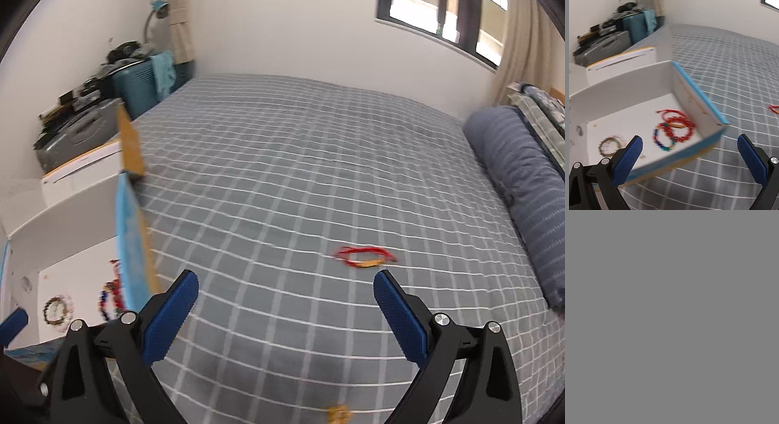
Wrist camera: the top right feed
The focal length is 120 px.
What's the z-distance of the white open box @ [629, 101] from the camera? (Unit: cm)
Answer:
approx. 35 cm
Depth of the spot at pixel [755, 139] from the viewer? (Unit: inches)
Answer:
approx. 10 in
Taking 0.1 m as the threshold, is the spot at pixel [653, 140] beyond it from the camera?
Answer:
yes
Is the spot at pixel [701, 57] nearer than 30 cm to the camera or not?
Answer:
no
